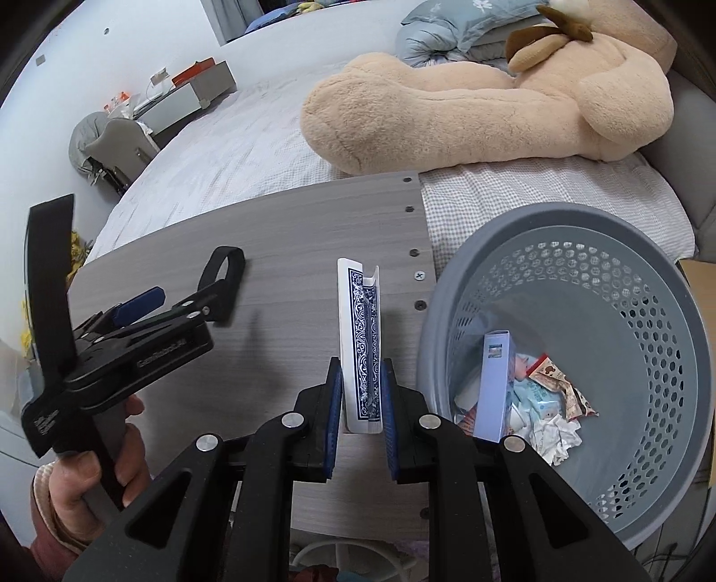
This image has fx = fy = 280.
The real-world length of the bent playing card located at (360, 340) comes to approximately 8.4 cm.
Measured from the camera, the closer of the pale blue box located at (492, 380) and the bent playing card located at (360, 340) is the bent playing card.
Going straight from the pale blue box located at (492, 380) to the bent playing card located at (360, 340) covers 20.8 cm.
